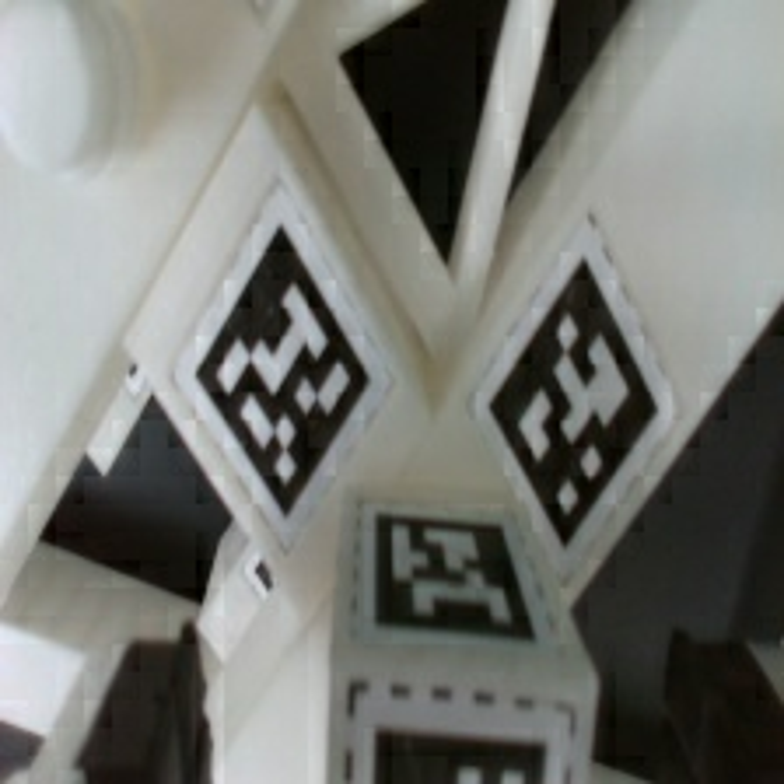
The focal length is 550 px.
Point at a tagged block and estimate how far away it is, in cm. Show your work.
Location: (456, 659)
Endpoints: (334, 644), (579, 644)
Apparent size = 579 − 334 = 245 px
Real size ≈ 3.0 cm
Distance from the camera = focal length × real size / apparent size = 550 × 3.0 / 245 = 6.7 cm
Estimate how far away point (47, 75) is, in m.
0.071
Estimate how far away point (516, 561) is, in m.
0.080
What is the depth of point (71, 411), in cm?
8.7
